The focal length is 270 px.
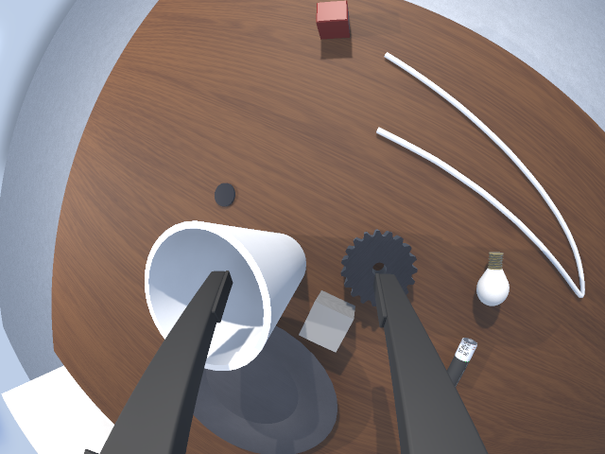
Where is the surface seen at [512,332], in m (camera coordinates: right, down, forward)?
(0.177, 0.092, 0.163)

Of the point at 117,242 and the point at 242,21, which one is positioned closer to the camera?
the point at 242,21

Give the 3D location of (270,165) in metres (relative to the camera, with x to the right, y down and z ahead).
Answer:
(-0.026, -0.048, 0.207)

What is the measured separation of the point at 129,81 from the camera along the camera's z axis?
0.249 m

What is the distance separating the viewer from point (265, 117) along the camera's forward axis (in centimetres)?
20.7

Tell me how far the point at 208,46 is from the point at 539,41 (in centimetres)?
158.8

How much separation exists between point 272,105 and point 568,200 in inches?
10.84

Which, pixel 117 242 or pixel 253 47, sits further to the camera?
pixel 117 242

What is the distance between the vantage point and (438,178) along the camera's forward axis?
17.7cm

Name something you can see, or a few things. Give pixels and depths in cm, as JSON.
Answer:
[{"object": "gear", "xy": [373, 254], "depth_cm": 16.9}, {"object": "block", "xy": [328, 321], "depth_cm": 17.0}, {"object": "cup", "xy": [244, 308], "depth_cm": 16.4}, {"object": "plate", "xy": [270, 400], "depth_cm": 21.0}, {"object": "battery", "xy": [461, 359], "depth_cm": 16.2}, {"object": "coin", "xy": [224, 194], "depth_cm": 21.5}]

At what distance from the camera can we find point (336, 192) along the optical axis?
0.642ft

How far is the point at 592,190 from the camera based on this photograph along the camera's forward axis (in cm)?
13.8

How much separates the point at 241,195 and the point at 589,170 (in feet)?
1.070

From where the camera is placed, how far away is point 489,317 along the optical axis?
0.169 m

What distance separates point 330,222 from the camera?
0.647ft

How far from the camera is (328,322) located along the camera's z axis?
0.170 meters

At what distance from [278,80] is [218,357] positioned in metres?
0.209

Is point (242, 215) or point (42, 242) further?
point (42, 242)
